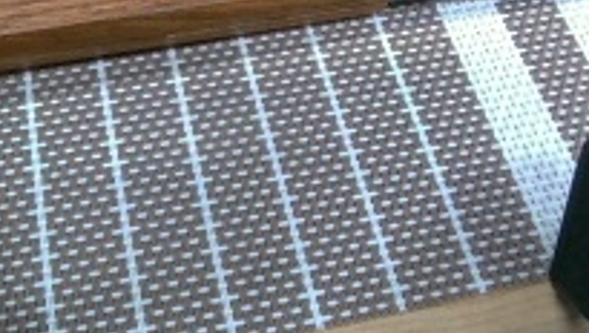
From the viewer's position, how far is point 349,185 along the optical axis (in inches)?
4.12

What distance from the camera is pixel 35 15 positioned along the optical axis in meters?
0.095

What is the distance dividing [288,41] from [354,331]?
51mm

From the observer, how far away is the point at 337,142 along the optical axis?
0.107 meters

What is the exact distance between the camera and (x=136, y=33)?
0.331 ft

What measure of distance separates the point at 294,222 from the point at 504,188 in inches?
1.39

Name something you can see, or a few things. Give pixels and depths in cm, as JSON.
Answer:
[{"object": "striped placemat", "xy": [185, 193], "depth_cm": 10.0}, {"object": "knife", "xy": [185, 1], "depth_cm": 10.1}]

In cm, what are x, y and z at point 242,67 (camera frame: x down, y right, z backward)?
(-1.8, -0.9, -11.0)

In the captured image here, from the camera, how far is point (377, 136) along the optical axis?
10.9 cm

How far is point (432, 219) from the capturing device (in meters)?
0.105

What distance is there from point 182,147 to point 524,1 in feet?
0.234

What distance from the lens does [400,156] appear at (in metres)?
0.108

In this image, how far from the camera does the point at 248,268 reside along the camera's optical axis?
97 millimetres

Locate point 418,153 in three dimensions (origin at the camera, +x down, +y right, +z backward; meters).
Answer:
(-0.002, 0.020, -0.109)

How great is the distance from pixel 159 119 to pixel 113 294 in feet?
0.099

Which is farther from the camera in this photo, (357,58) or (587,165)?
(357,58)

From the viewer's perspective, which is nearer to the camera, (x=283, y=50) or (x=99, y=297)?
(x=99, y=297)
